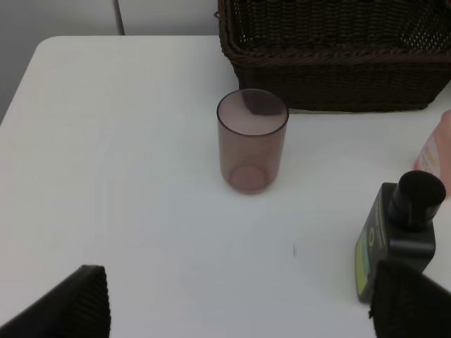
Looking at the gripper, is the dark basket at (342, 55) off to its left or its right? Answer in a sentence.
To bring the tool in line with the dark basket, nudge it right.
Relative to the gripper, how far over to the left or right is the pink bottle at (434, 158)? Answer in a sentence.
Measured sideways from the fingers, the position of the pink bottle at (434, 158) is 8.2 inches to the right.
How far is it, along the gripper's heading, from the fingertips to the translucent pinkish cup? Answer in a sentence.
Only counting the approach direction, the translucent pinkish cup is forward of the fingertip plane by 12.8 inches.
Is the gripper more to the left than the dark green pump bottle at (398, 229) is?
yes
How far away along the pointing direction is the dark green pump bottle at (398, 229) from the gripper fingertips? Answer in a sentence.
Ignoring sideways offset, the dark green pump bottle at (398, 229) is ahead of the fingertips along the gripper's pointing direction by 6.7 inches.
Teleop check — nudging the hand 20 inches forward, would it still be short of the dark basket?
no
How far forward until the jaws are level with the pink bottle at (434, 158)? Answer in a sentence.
Only counting the approach direction, the pink bottle at (434, 158) is forward of the fingertip plane by 12.1 inches.
